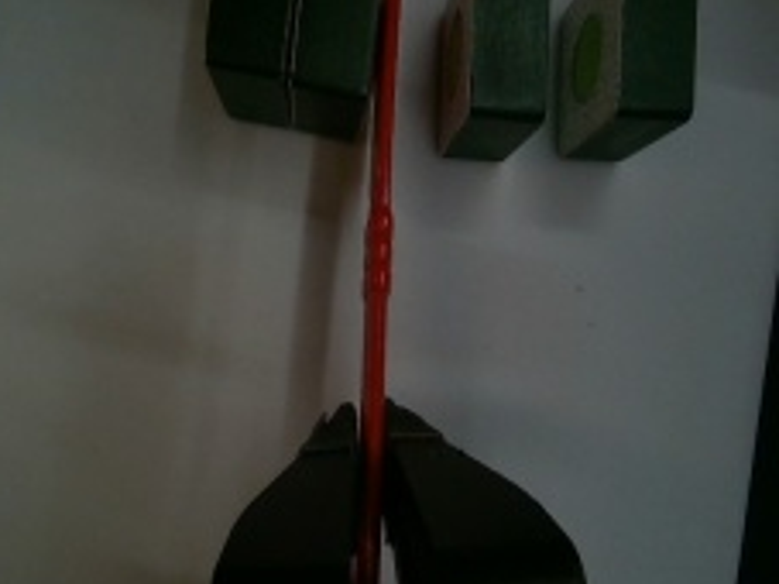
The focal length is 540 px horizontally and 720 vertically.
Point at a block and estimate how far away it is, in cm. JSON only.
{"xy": [629, 42], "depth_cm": 15.3}
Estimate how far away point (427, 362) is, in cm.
18.8
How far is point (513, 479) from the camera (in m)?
0.189
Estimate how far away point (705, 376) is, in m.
0.193
